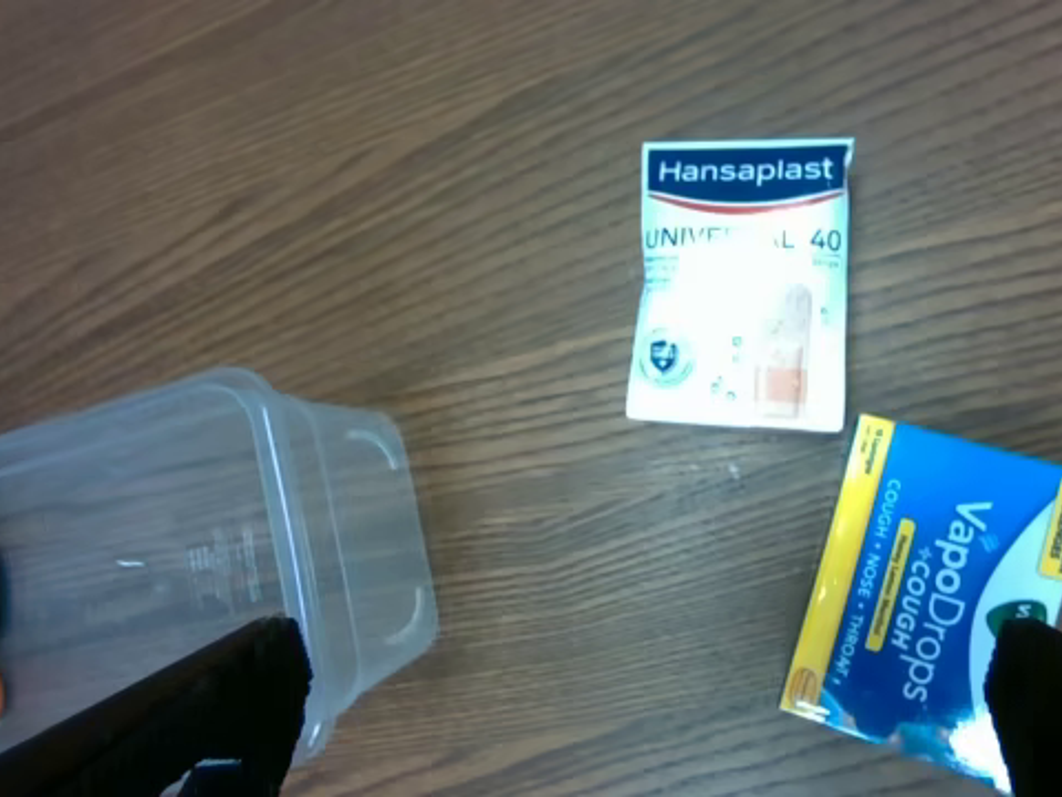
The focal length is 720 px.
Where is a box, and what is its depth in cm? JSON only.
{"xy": [961, 516], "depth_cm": 24.6}
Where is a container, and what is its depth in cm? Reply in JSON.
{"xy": [198, 508], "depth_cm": 35.4}
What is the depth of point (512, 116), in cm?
32.9
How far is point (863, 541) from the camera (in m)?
0.254
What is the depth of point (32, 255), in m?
0.391
